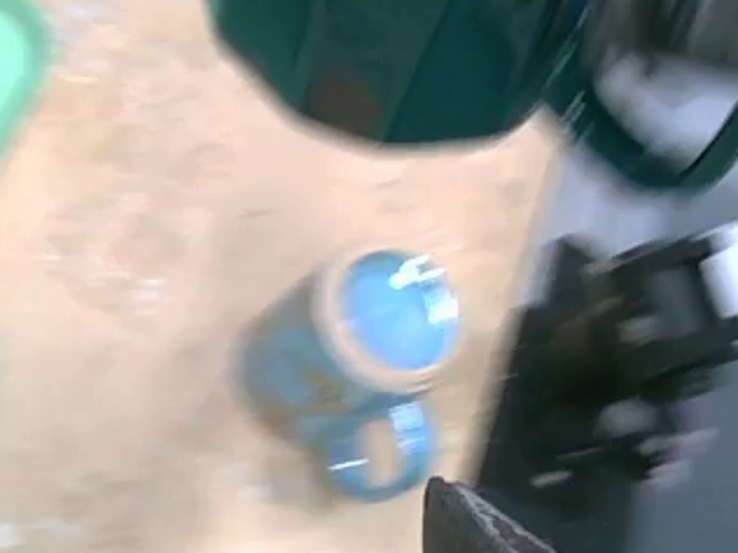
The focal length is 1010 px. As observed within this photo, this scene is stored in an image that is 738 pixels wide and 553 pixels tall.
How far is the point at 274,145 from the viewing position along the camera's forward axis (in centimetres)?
65.5

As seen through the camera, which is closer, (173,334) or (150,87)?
(173,334)

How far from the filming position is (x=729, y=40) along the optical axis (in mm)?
145

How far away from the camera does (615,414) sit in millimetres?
682

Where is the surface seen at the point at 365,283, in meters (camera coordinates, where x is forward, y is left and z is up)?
(0.501, 0.003, -0.004)

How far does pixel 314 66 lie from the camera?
0.194 m

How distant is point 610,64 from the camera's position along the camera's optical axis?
164 mm

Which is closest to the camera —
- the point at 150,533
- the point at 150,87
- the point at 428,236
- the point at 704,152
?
the point at 704,152

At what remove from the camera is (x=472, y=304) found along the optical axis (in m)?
0.687

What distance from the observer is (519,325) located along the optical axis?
696 millimetres

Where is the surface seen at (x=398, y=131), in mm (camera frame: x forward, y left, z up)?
(198, -5, 28)

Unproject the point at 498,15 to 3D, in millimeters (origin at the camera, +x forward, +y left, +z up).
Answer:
(172, -21, 43)

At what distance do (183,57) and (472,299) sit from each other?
24.9cm

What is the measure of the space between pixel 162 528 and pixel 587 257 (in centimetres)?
37.5

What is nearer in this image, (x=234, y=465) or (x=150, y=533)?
(x=150, y=533)

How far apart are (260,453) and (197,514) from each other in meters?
0.053

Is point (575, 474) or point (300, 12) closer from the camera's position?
point (300, 12)

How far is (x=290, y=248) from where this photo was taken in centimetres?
63.0

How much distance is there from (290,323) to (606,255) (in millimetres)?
329

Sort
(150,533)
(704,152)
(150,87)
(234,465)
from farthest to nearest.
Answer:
(150,87) → (234,465) → (150,533) → (704,152)

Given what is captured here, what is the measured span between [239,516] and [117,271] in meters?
0.155

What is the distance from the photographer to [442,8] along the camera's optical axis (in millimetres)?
172

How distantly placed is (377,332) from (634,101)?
1.087 feet
